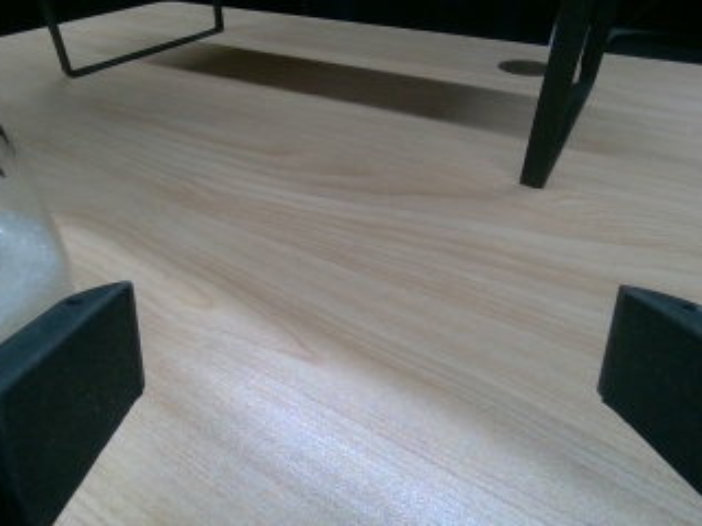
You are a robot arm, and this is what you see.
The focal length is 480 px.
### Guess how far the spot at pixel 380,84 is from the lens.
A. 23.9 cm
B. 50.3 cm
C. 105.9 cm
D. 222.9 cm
B

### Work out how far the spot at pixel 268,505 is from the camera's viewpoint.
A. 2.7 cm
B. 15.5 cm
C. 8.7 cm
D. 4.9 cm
B

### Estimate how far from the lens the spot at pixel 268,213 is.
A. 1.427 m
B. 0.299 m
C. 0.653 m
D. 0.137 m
B

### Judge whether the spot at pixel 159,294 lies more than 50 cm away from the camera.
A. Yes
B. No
B

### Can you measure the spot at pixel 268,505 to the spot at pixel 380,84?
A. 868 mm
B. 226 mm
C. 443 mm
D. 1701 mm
C

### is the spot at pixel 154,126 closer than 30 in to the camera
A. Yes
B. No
A

